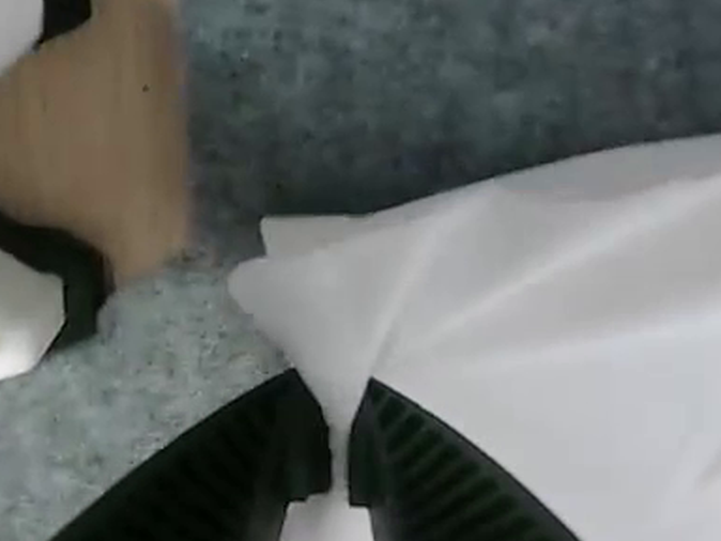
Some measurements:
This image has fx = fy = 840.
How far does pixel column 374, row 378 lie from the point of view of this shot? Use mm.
approximately 131 millimetres
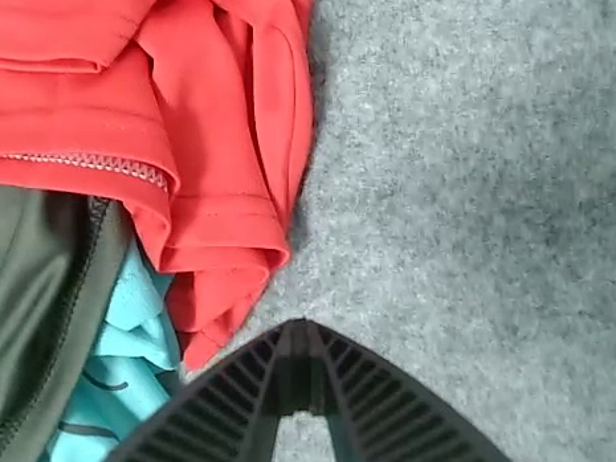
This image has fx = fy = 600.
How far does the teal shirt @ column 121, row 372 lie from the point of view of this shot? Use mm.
approximately 217 millimetres
